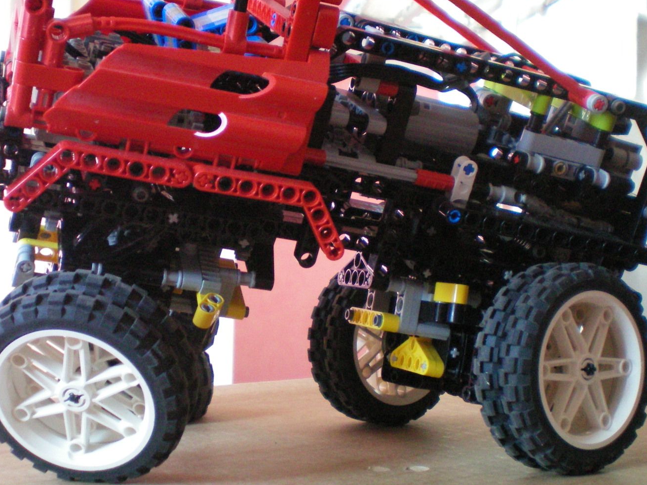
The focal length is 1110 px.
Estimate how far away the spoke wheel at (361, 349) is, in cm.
54.1
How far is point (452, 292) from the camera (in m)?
0.476
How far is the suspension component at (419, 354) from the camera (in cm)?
50.2
